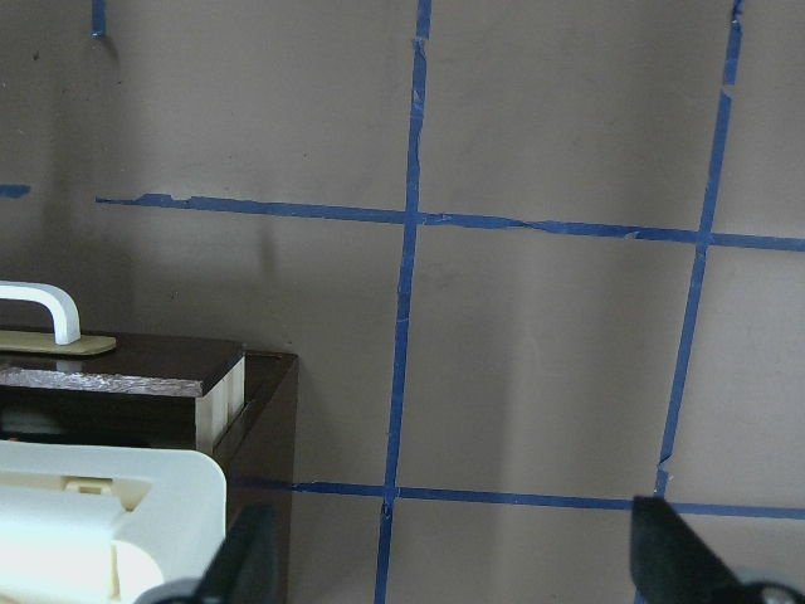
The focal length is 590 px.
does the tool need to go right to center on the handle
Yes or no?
no
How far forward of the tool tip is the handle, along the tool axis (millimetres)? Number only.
200
